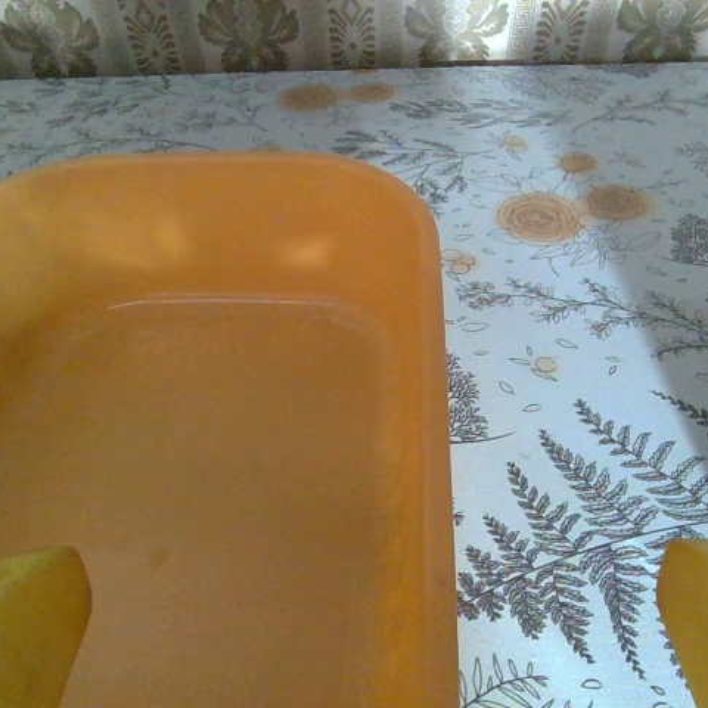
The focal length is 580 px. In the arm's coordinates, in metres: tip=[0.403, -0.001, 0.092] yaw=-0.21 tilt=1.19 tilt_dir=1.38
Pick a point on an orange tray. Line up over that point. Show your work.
Orange tray: pixel (167, 362)
Where the gripper would land: (385, 685)
Offset right in the picture ≈ -0.080 m
Offset up in the picture ≈ 0.111 m
Picture right, in the arm's axes = (cos(yaw), sin(yaw)) = (cos(-0.21), sin(-0.21)) = (0.978, -0.208)
Picture up, in the arm's axes = (-sin(yaw), cos(yaw)) = (0.208, 0.978)
Move = offset right · picture right + offset up · picture up = -0.080 · (0.978, -0.208) + 0.111 · (0.208, 0.978) = (-0.055, 0.125) m
Goal = tip + move = (0.403, -0.001) + (-0.055, 0.125) = (0.348, 0.124) m
Length of the move = √((-0.055)² + 0.125²) = 0.137 m
Lined up before the move (within 0.02 m)? 0.137 ≥ 0.02, so no
